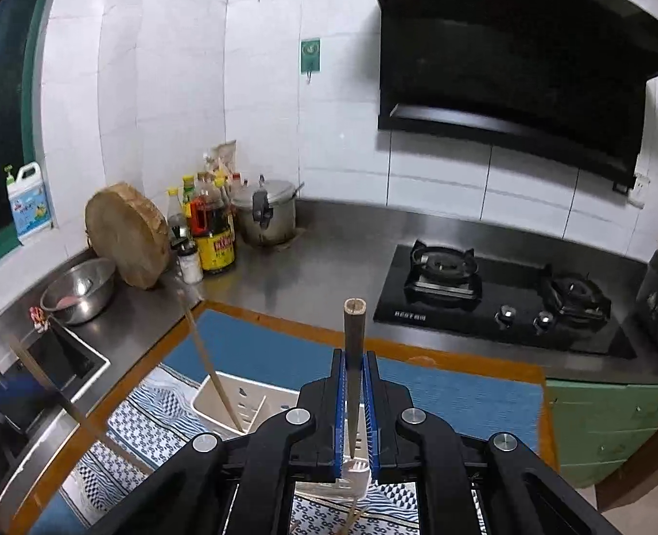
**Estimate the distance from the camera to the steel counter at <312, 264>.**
about 0.878 metres

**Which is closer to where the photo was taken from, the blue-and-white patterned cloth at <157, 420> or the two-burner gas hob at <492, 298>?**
the blue-and-white patterned cloth

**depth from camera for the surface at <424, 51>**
about 0.658 metres

